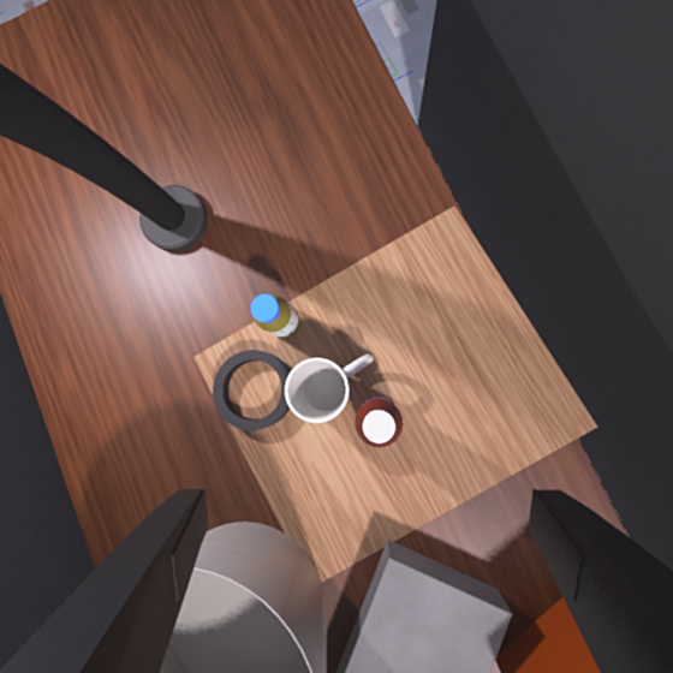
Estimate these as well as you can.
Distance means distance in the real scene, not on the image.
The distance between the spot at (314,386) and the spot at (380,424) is 174 mm.
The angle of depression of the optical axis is 82 deg.
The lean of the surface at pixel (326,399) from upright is 90 deg.
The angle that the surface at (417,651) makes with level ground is 0 deg.
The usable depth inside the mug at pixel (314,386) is 82 mm.
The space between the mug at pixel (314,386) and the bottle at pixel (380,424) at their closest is 16 mm.
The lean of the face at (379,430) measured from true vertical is 90 deg.
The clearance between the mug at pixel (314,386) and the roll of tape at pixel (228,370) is 8 mm.
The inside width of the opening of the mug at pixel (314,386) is 66 mm.
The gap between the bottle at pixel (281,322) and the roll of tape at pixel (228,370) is 24 mm.
